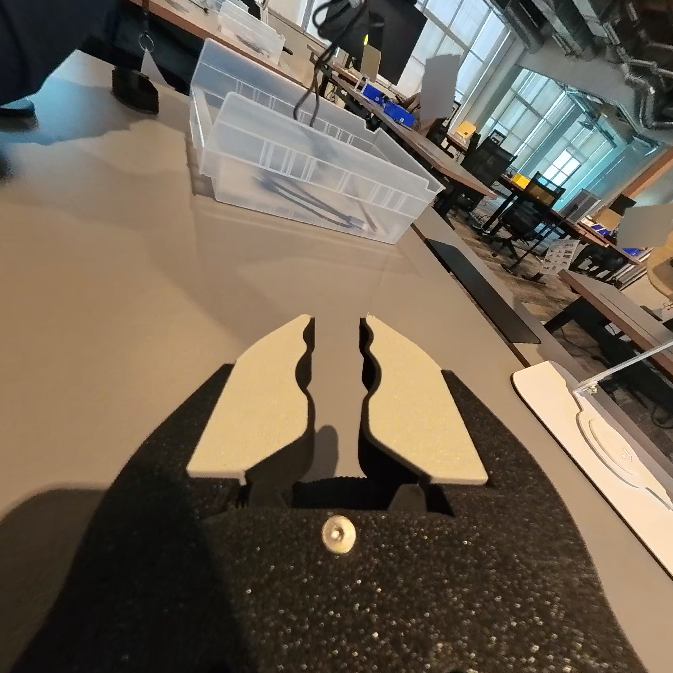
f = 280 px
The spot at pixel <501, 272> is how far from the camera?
3532 mm
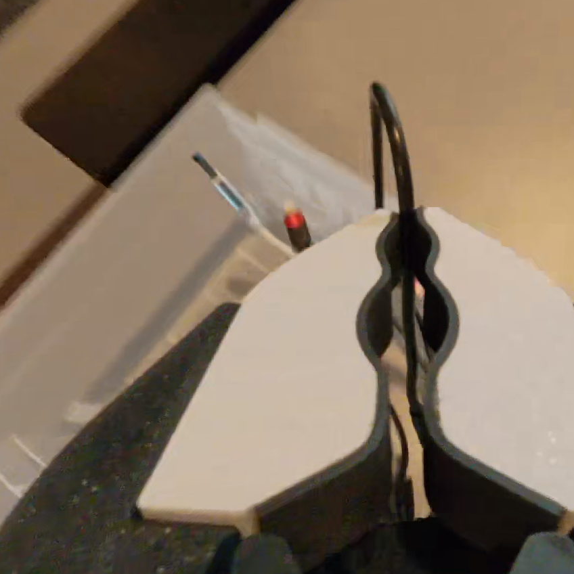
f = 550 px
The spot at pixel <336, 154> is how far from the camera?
377 mm
